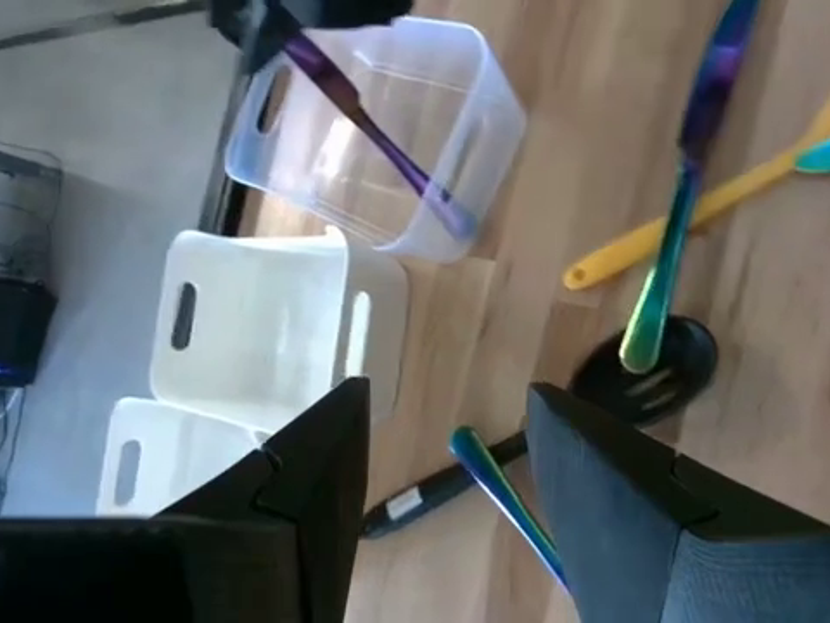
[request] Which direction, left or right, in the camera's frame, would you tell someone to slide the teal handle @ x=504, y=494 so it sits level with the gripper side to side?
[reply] left
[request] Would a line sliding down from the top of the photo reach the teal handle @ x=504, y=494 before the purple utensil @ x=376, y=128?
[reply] no
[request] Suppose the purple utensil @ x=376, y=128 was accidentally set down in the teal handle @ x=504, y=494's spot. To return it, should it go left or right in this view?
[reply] left
